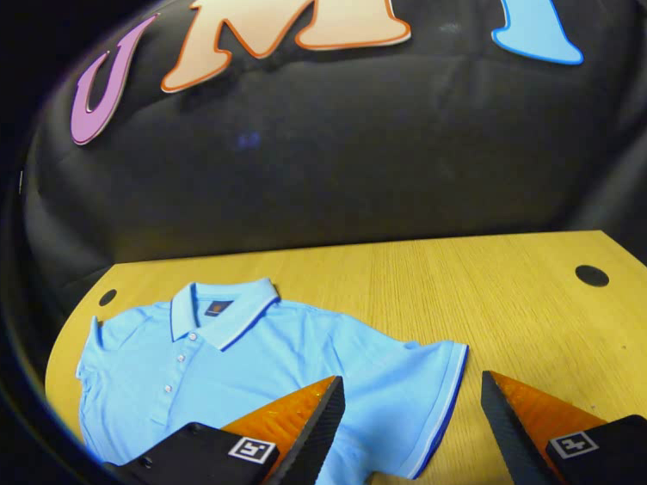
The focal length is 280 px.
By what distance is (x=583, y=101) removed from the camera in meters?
0.229

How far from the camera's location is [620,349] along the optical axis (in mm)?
121

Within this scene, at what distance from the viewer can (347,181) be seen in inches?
14.56

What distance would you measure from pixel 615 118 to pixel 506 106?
254 mm

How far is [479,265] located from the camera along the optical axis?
30.5 cm

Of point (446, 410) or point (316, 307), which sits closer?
point (446, 410)

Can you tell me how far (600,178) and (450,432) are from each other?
1.745 feet

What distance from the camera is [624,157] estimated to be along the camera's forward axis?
10.13 inches

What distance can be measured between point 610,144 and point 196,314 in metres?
0.744

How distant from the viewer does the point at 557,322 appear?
7.33 inches

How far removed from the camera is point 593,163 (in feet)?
0.934

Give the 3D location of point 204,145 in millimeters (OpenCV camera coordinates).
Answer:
(-189, -158, 360)

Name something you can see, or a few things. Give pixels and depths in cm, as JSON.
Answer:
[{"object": "light-blue polo shirt", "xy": [242, 357], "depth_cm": 26.5}, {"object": "wooden worktop", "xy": [551, 322], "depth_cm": 18.9}]

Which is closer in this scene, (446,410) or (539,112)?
(446,410)

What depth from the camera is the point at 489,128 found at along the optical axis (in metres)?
0.296

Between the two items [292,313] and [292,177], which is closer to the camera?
[292,313]

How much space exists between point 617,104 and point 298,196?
23.11 inches

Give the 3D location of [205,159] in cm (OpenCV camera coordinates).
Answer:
(-18.8, -13.8, 37.2)
